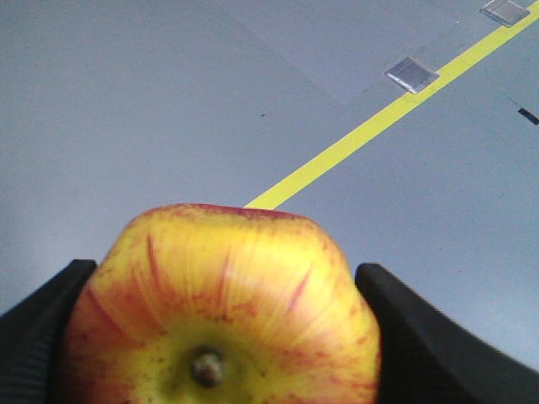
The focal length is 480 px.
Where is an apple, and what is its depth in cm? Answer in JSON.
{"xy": [220, 315], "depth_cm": 8.8}
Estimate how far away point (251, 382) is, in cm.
9.0
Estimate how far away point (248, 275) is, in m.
0.089
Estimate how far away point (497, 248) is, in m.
1.179
